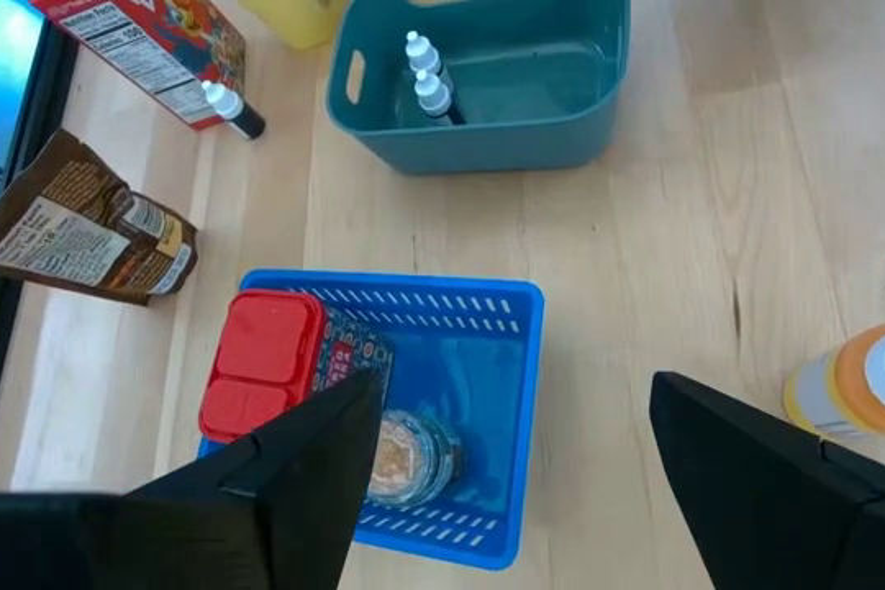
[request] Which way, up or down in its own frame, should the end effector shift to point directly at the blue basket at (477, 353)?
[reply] Down.
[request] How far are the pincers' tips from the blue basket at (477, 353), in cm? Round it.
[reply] 17 cm.
